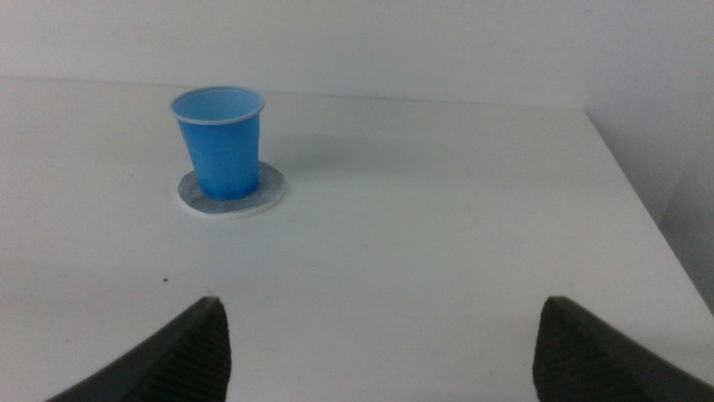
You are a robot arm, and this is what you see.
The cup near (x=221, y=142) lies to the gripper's left.
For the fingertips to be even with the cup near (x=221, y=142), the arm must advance 26.4 cm.
